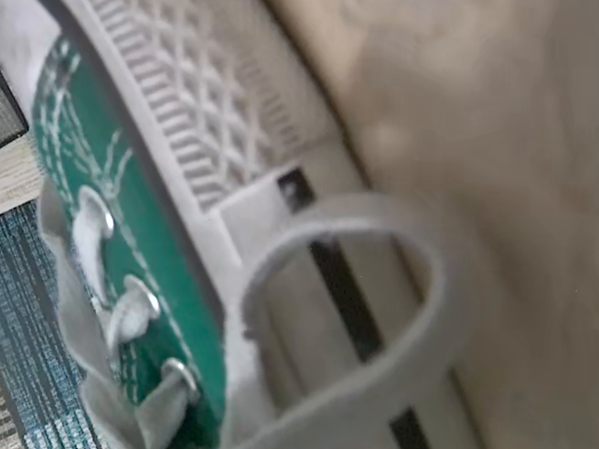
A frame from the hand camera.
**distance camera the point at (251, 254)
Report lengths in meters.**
0.082 m

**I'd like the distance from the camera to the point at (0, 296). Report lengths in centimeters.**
71.1 cm

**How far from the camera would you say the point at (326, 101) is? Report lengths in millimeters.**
88 mm

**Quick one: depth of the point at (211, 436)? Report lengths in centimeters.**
9.9 cm

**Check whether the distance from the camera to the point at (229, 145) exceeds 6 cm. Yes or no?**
Yes

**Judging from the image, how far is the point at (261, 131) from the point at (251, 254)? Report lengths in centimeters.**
1.5 cm

